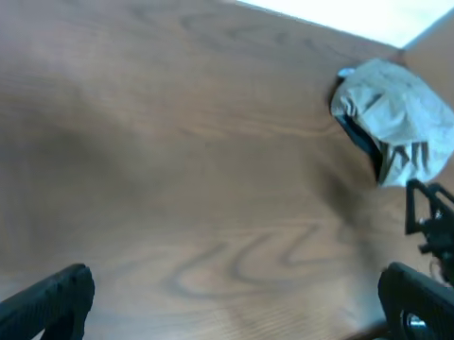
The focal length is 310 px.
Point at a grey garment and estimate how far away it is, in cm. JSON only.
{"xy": [410, 123], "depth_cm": 61.9}
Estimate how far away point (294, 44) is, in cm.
73.9
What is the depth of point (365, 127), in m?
0.64
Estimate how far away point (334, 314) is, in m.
0.51
